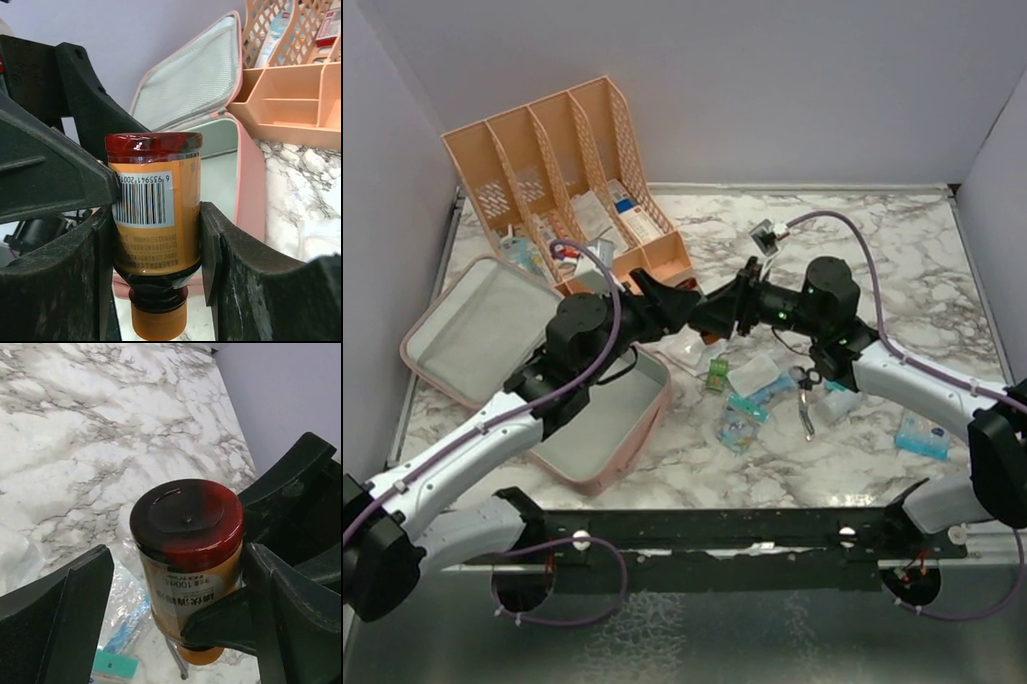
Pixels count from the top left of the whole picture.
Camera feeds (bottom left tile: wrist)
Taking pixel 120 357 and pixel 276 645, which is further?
pixel 120 357

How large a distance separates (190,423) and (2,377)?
1.112ft

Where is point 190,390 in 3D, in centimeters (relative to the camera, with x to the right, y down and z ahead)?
(4.1, -24.7, 70.8)

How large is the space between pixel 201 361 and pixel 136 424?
32.6 cm

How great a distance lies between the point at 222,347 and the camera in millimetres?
868

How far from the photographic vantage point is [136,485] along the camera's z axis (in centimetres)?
51.2

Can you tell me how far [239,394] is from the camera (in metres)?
0.85

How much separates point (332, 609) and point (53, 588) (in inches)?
2.74

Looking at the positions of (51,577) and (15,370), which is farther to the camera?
(15,370)

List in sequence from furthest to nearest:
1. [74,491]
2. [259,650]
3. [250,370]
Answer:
1. [250,370]
2. [74,491]
3. [259,650]

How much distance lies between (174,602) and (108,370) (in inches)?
19.54

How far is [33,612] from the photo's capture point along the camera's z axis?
8.0 cm

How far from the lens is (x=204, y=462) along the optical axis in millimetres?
653

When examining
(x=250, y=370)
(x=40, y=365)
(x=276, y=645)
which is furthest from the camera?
(x=250, y=370)

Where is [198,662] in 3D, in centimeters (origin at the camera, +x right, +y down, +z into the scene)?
(1.5, 7.6, 18.2)

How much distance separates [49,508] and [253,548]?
320mm

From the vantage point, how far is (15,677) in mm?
68

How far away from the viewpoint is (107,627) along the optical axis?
385 millimetres

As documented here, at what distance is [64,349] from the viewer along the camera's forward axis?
1.657 ft

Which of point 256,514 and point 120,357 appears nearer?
point 256,514

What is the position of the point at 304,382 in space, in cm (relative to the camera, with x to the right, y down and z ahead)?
(28.7, -28.2, 73.9)

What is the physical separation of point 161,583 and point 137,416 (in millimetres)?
464

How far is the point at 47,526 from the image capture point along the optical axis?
0.40m
